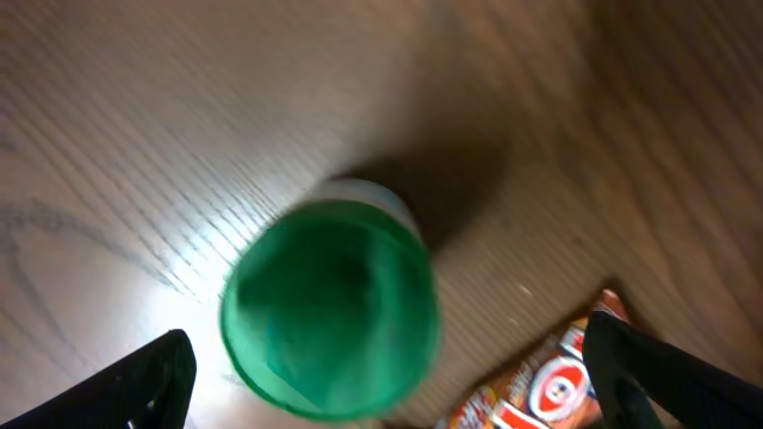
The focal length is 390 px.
Do you need to move left to be aligned with the red-orange packet? -> no
After a 3.5 inches push forward along its pointing axis, is the end effector still shy of the red-orange packet? -> no
Quick one: in the hand's frame, is the red-orange packet up or down from the tool line, and how far? -> 3.4 inches down
